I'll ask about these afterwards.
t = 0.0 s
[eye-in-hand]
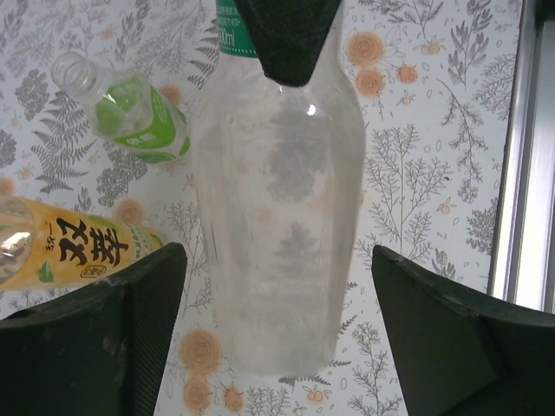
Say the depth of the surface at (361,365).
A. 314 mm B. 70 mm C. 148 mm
A

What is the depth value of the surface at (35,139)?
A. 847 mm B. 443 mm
B

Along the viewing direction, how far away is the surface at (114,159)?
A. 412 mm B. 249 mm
A

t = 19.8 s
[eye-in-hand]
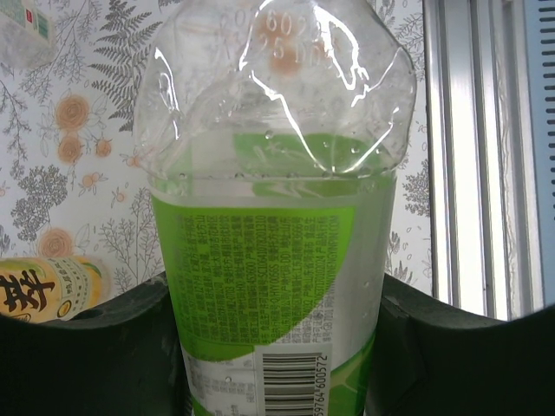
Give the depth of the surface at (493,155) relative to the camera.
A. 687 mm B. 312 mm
B

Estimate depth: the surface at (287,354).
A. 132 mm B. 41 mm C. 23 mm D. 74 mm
D

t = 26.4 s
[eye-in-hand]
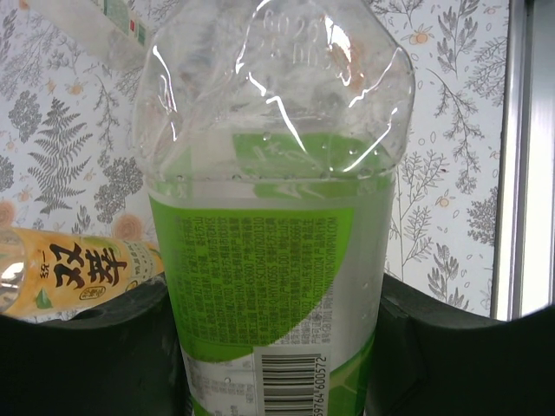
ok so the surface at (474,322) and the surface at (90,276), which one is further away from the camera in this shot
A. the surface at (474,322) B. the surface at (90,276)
B

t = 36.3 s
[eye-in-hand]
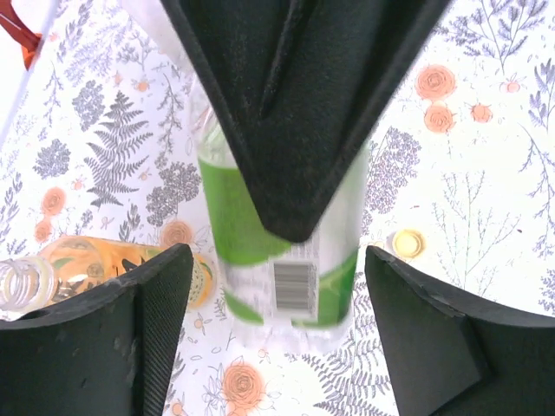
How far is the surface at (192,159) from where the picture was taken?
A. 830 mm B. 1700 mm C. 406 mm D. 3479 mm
C

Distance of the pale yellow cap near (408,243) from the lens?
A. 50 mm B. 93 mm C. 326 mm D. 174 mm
C

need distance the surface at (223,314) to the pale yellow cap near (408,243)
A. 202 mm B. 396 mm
A

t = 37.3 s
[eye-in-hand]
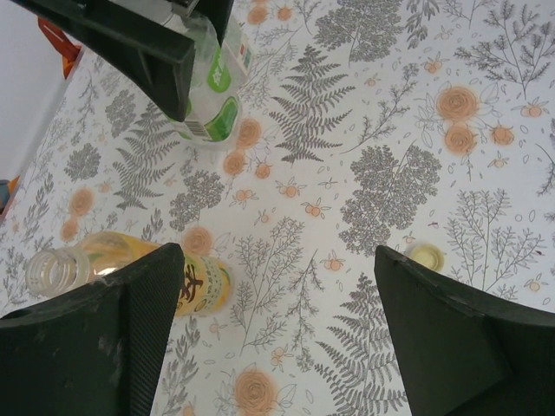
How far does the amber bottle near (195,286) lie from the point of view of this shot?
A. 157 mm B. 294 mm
B

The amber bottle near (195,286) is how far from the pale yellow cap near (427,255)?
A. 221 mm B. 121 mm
A

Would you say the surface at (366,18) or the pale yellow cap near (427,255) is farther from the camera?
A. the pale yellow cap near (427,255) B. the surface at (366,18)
B

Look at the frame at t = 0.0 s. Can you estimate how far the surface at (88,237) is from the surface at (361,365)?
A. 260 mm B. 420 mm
A

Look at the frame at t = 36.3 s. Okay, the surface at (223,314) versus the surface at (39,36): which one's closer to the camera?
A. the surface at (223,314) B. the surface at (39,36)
A

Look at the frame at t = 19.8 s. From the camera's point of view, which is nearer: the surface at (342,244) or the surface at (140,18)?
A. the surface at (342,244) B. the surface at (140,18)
A

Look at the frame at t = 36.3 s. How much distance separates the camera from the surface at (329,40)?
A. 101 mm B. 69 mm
B

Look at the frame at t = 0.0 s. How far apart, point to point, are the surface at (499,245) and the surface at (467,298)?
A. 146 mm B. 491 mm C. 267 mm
C

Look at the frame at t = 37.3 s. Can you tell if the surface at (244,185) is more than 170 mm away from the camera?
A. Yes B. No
A

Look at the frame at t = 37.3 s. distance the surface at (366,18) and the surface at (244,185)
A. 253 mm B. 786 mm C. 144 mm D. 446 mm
A

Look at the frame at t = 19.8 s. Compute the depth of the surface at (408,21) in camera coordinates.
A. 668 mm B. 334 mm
B

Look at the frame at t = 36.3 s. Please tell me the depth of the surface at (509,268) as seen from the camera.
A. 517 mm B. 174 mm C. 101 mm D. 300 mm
D

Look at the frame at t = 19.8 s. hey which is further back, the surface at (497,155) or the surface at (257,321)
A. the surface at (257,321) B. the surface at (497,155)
B

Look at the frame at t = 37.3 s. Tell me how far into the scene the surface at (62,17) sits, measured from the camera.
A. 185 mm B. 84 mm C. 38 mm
A

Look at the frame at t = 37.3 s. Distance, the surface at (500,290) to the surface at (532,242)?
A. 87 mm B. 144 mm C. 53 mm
C

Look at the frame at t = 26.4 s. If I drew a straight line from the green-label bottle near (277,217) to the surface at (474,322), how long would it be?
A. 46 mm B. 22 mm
A

